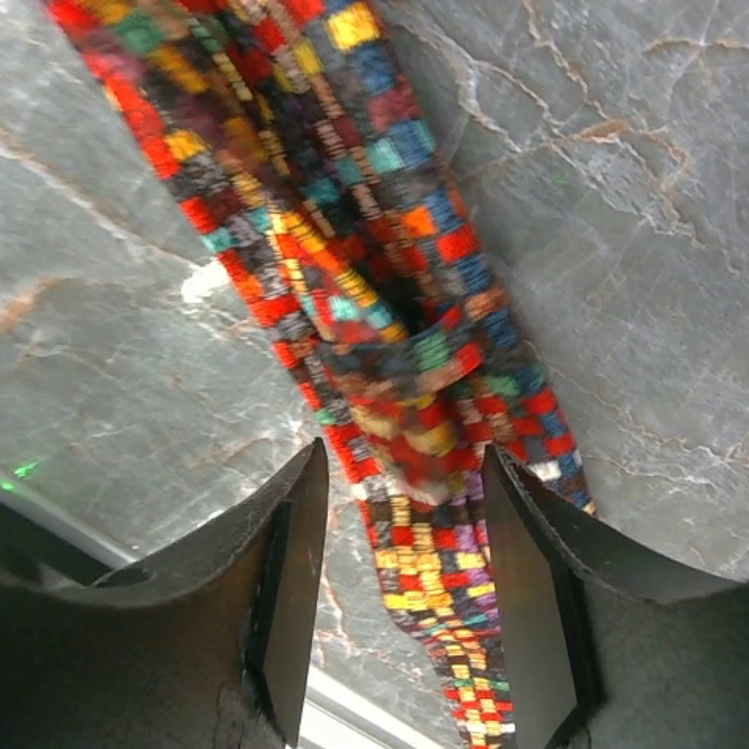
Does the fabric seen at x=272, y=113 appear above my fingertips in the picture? yes
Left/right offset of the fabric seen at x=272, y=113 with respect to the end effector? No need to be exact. left: 1 in
